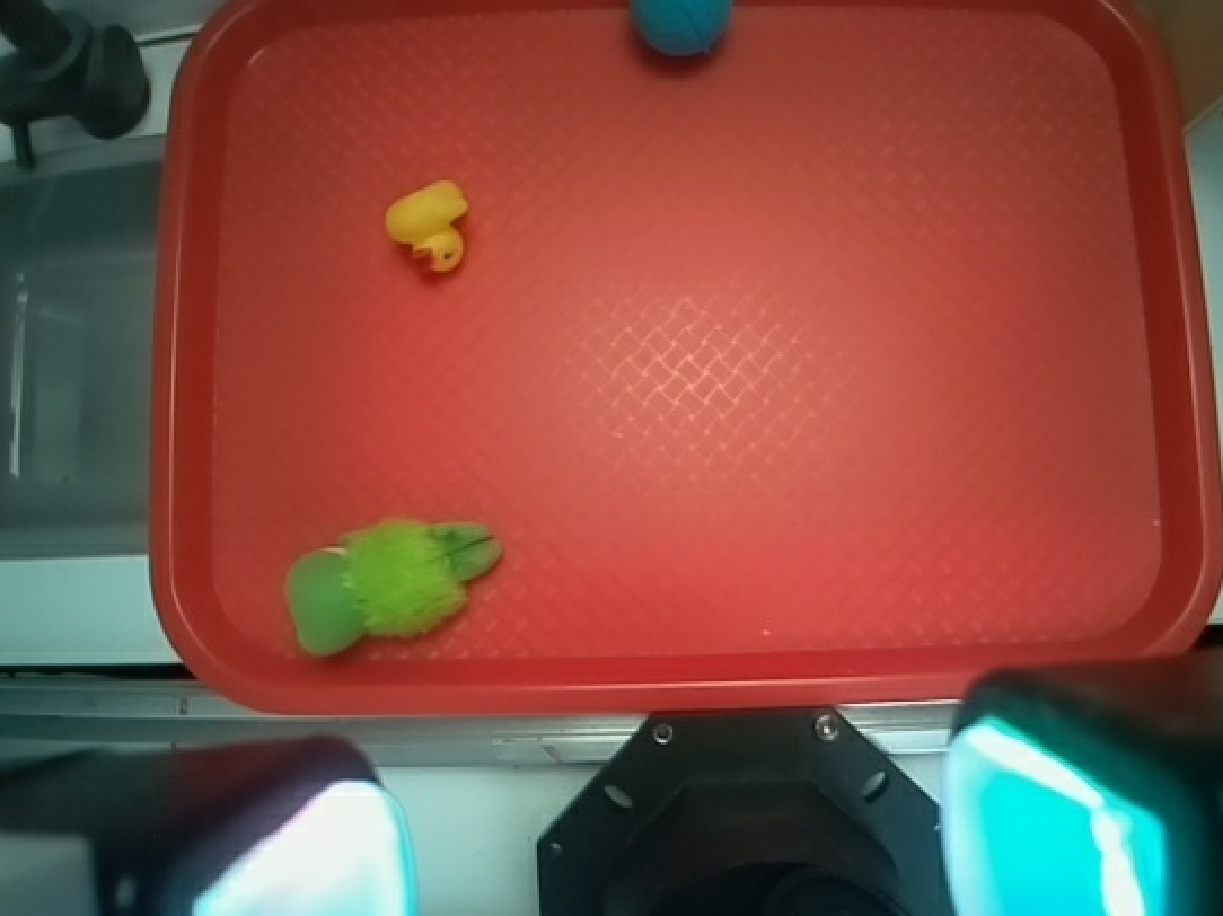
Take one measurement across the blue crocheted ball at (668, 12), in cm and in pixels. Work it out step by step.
True span ~ 4.1 cm
Edge pixels: (630, 12), (732, 12)
Apparent span = 732 - 630 = 102 px
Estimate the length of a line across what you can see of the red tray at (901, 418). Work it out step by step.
True span ~ 40.9 cm
Edge pixels: (156, 340), (1206, 340)
Apparent span = 1206 - 156 = 1050 px
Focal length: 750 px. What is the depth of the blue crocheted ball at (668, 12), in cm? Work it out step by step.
Depth = focal length * true span / apparent span = 750 * 4.1 / 102 = 30.1 cm
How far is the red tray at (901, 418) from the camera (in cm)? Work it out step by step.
Depth = focal length * true span / apparent span = 750 * 40.9 / 1050 = 29.2 cm
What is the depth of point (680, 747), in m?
0.269
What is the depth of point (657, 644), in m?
0.285
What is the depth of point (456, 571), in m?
0.270
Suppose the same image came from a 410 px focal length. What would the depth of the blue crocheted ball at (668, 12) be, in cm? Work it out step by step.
Depth = focal length * true span / apparent span = 410 * 4.1 / 102 = 16.5 cm
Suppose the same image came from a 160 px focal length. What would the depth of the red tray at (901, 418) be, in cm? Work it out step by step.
Depth = focal length * true span / apparent span = 160 * 40.9 / 1050 = 6.2 cm
